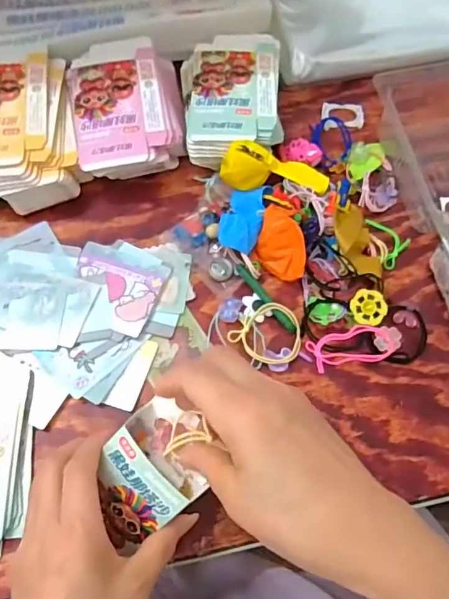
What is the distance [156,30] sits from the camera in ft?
1.68

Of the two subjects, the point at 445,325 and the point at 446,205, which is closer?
the point at 445,325

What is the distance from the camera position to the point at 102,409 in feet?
1.31

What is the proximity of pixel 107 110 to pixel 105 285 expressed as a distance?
17.3 cm

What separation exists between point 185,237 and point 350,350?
18.6 cm

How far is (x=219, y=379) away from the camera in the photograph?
0.24 metres

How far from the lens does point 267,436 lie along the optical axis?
22.5 centimetres

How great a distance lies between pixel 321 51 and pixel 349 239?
0.748 feet

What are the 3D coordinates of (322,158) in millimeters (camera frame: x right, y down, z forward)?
(100, -145, 488)

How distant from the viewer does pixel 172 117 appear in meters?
0.47

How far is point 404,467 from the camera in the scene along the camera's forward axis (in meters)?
0.38

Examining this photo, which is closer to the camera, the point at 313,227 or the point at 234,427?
the point at 234,427

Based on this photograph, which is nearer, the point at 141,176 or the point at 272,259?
the point at 272,259

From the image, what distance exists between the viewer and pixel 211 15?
20.45 inches

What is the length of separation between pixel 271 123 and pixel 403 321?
0.23m

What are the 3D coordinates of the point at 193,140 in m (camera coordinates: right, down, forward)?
(-0.030, -0.152, 0.456)

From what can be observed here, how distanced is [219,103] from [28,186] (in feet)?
0.66

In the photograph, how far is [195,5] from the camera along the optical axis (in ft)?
1.68

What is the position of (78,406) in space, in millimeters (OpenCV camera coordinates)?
(-123, 89, 395)

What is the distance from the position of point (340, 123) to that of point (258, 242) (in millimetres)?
172

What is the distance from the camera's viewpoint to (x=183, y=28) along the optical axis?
1.706 feet

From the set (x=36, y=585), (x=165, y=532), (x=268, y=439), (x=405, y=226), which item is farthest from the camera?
(x=405, y=226)

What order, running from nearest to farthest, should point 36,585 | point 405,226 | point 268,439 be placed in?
point 268,439 < point 36,585 < point 405,226
